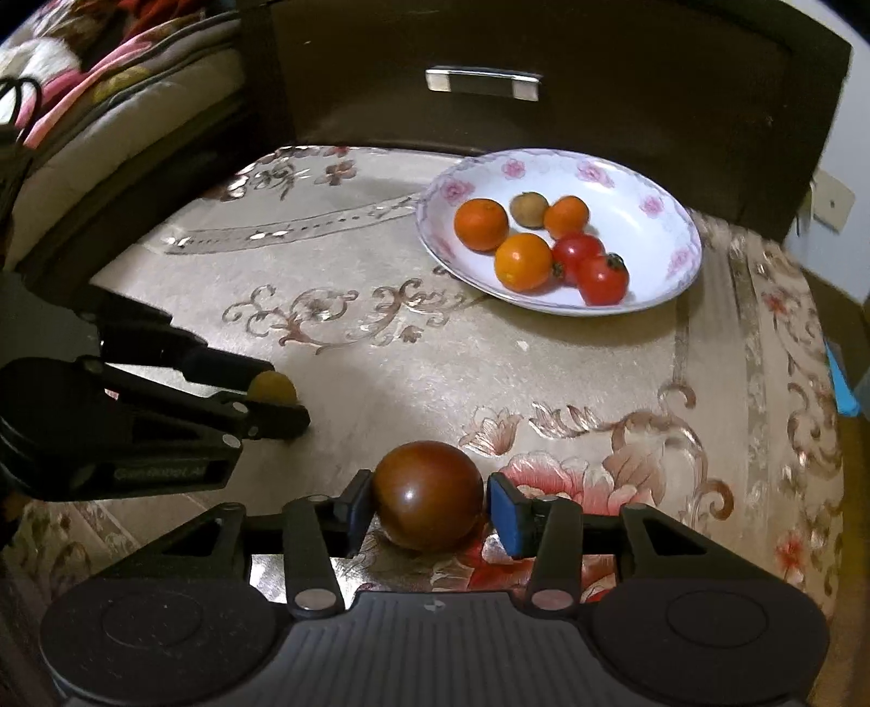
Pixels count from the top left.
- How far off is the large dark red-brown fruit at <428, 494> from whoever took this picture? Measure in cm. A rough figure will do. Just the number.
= 12
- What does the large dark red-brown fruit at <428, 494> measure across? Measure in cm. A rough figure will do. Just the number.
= 3
